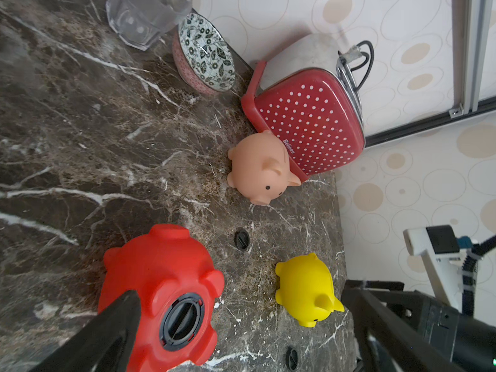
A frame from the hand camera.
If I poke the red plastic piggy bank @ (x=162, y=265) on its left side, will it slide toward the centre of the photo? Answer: yes
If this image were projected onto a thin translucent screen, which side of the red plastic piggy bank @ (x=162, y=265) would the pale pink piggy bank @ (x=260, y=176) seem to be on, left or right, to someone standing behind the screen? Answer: left
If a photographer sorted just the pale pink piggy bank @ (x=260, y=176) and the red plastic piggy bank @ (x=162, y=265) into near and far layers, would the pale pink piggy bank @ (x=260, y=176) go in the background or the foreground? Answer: the background
